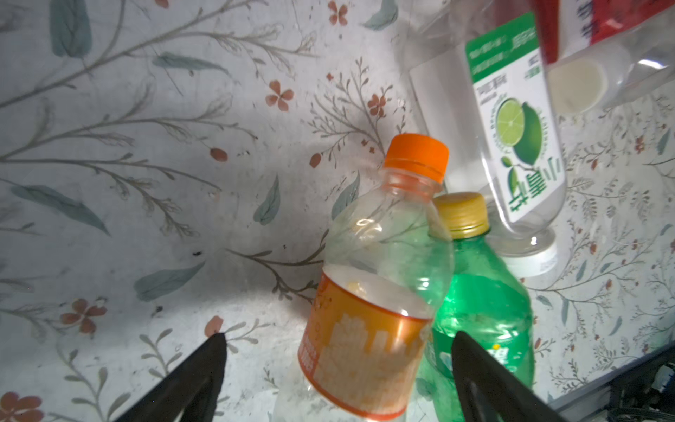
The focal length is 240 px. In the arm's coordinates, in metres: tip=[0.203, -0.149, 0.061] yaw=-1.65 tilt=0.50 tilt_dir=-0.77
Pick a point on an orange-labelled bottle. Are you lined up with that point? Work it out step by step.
Orange-labelled bottle: at (373, 310)
Going straight down, the gripper lands at: (335, 348)
Gap right in the image ≈ 0.014 m
Gap up in the image ≈ 0.014 m
Image right, in the arm's axes = (cos(yaw), sin(yaw)) = (cos(-1.65), sin(-1.65)) = (-0.079, -0.997)
Image up, in the arm's axes = (-sin(yaw), cos(yaw)) = (0.997, -0.079)
Move = gap right × image right + gap up × image up = 0.014 × (-0.079, -0.997) + 0.014 × (0.997, -0.079) = (0.013, -0.015) m
New position = tip + move = (0.203, -0.149) + (0.013, -0.015) = (0.216, -0.164) m
Distance to move = √(0.013² + (-0.015)²) = 0.01985 m
Lined up (within 0.02 m)? 0.01985 < 0.02, so yes
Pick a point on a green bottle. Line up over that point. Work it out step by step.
Green bottle: at (485, 303)
Going straight down, the gripper lands at: (335, 348)
Gap right in the image ≈ 0.081 m
Gap up in the image ≈ 0.004 m
Image right, in the arm's axes = (cos(yaw), sin(yaw)) = (cos(-1.65), sin(-1.65)) = (-0.079, -0.997)
Image up, in the arm's axes = (-sin(yaw), cos(yaw)) = (0.997, -0.079)
Move = gap right × image right + gap up × image up = 0.081 × (-0.079, -0.997) + 0.004 × (0.997, -0.079) = (-0.002, -0.081) m
New position = tip + move = (0.203, -0.149) + (-0.002, -0.081) = (0.201, -0.230) m
Distance to move = √((-0.002)² + (-0.081)²) = 0.081 m
Lined up to begin with (within 0.02 m)? 0.081 ≥ 0.02, so no
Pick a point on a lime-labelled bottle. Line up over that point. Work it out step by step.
Lime-labelled bottle: at (519, 146)
Going straight down, the gripper lands at: (335, 348)
Gap right in the image ≈ 0.112 m
Gap up in the image ≈ 0.081 m
Image right, in the arm's axes = (cos(yaw), sin(yaw)) = (cos(-1.65), sin(-1.65)) = (-0.079, -0.997)
Image up, in the arm's axes = (-sin(yaw), cos(yaw)) = (0.997, -0.079)
Move = gap right × image right + gap up × image up = 0.112 × (-0.079, -0.997) + 0.081 × (0.997, -0.079) = (0.072, -0.118) m
New position = tip + move = (0.203, -0.149) + (0.072, -0.118) = (0.275, -0.267) m
Distance to move = √(0.072² + (-0.118)²) = 0.138 m
Lined up to begin with (within 0.02 m)? 0.138 ≥ 0.02, so no
